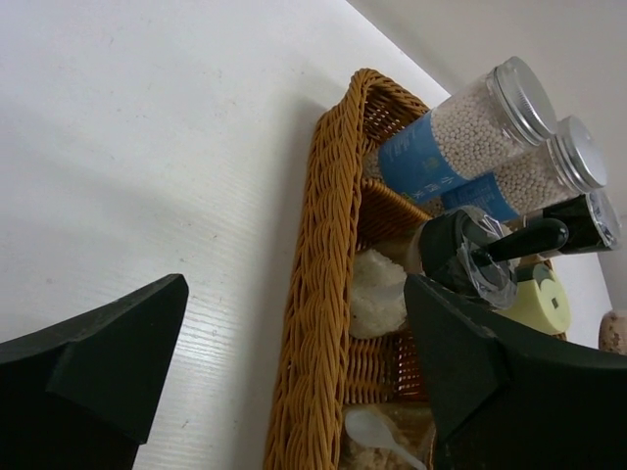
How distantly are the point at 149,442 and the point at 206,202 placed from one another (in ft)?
0.46

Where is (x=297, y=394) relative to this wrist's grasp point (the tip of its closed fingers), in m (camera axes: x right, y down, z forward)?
(0.000, 0.069, 0.064)

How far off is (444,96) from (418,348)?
50.2 centimetres

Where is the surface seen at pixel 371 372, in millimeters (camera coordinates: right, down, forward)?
(48, 97, 281)

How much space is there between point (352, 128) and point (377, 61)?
0.24 metres

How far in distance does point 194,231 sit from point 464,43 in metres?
0.48

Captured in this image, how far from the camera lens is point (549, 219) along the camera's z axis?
187mm

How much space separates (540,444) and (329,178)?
0.23 metres

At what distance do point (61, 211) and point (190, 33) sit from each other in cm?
17.7

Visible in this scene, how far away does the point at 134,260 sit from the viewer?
0.696 ft

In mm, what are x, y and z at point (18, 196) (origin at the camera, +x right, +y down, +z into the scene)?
(-144, -22, 189)

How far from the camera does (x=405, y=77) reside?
487mm

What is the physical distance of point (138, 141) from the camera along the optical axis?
0.780ft

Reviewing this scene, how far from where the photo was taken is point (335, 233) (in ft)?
0.76

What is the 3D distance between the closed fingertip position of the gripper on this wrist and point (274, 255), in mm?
123

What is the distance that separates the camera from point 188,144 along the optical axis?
25.9 cm

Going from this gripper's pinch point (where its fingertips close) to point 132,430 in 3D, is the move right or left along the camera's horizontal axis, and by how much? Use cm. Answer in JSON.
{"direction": "left", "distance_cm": 4.4}

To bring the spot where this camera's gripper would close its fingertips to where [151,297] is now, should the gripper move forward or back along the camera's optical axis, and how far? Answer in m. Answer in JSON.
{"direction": "back", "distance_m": 0.030}

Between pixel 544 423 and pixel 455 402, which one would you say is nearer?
pixel 544 423

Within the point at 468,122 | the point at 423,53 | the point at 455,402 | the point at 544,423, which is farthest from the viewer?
the point at 423,53

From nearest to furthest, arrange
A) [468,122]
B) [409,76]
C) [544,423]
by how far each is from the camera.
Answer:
[544,423] → [468,122] → [409,76]

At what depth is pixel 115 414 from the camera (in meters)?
0.10

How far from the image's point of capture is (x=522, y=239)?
0.20m

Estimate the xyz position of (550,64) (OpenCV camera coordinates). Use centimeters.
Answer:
(33.5, -24.3, 51.9)

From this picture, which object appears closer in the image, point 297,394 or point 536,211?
point 297,394

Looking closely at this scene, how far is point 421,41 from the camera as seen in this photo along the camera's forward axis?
0.53 meters
